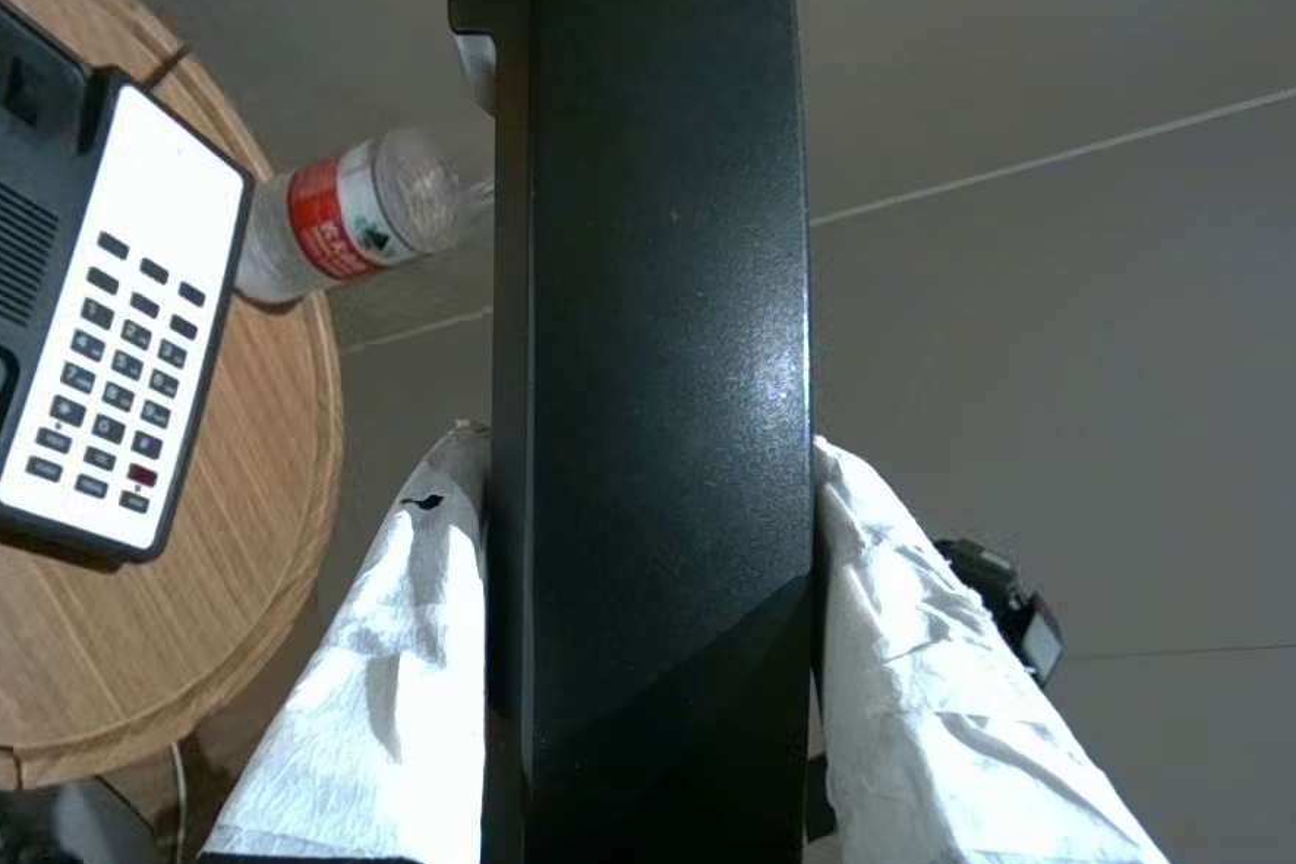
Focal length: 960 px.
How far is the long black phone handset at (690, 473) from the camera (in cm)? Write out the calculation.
Actual size: about 3.1 cm
Edge pixels: (493, 487), (810, 466)
Apparent size = sqrt((810 - 493)^2 + (487 - 466)^2) = 318 px
Depth = focal length * actual size / apparent size = 960 * 3.1 / 318 = 9.4 cm
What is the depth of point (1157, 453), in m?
0.886
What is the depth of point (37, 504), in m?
0.387
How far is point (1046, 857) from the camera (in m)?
0.063
